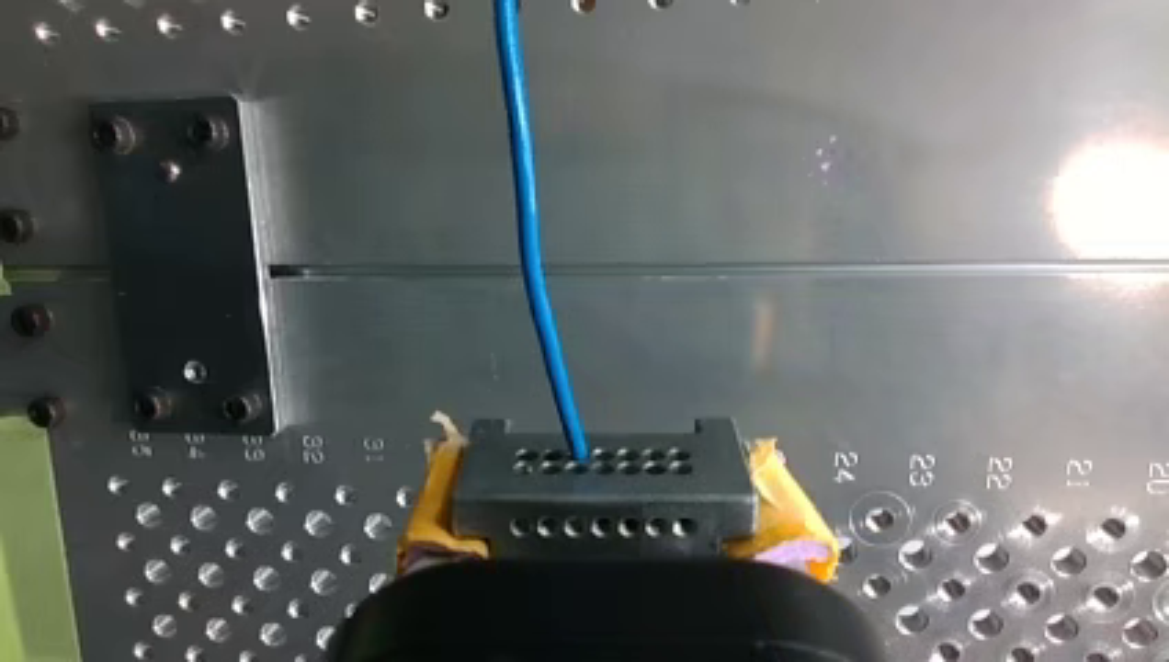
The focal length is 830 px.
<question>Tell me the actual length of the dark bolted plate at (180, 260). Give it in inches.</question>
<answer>3.9 inches.</answer>
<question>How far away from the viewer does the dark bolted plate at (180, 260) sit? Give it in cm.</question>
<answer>24.8 centimetres.</answer>
